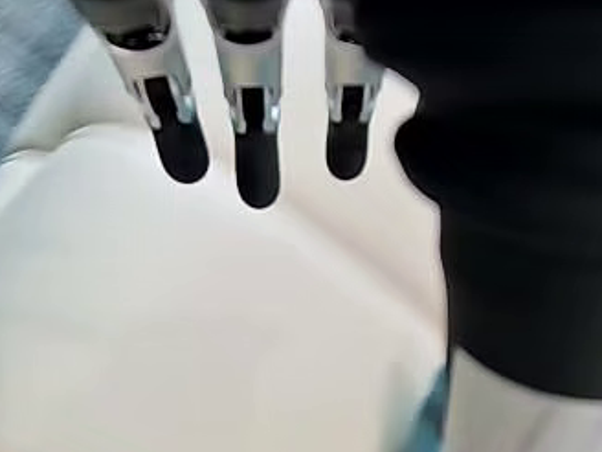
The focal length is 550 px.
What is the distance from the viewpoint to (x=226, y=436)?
258 millimetres

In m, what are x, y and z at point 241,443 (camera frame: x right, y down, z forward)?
(-0.029, 0.106, 0.262)

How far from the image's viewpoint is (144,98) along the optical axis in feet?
0.49

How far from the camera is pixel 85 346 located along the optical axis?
0.820 ft

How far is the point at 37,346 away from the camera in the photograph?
9.95 inches

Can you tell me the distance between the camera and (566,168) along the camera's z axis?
52 mm

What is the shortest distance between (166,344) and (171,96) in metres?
0.14

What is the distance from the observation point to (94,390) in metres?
0.24

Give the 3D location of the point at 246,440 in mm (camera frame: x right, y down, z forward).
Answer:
(-27, 105, 264)

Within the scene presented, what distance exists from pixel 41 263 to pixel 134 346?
7.0 centimetres

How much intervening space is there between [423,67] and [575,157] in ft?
0.06

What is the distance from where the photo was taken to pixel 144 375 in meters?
0.25

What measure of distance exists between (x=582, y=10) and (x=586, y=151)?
0.01m

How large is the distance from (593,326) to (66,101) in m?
0.42

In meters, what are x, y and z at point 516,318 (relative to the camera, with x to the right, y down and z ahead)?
(0.024, 0.010, 0.061)

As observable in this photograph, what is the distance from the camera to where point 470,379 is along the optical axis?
69 mm

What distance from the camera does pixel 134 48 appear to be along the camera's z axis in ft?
0.42
